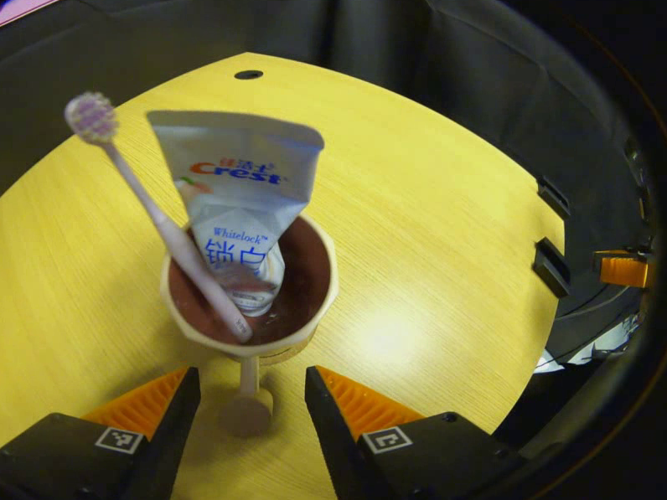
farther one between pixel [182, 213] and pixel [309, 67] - pixel [309, 67]
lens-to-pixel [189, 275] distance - 10.1 centimetres
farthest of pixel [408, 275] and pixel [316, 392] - pixel [408, 275]
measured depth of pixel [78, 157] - 22.1 centimetres
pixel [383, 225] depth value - 24.5 centimetres
